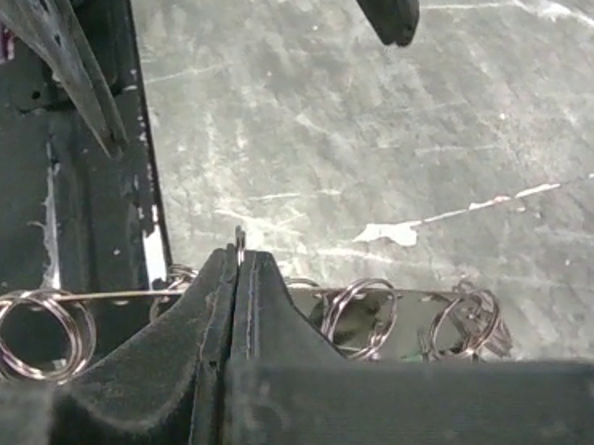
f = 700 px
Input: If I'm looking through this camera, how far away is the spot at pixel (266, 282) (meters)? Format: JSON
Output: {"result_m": 0.120}
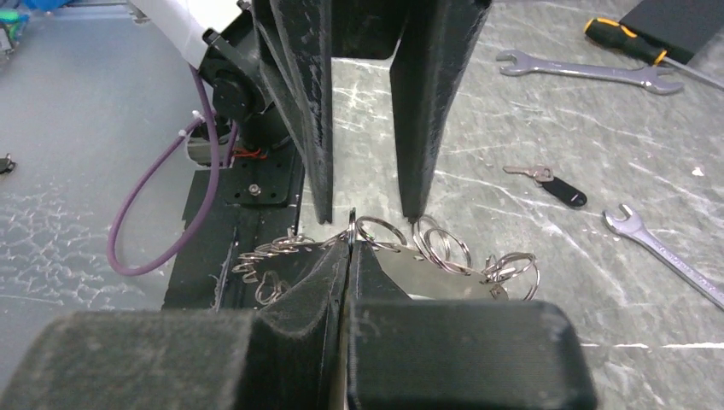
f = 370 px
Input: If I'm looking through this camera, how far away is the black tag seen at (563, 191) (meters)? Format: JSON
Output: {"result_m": 0.392}
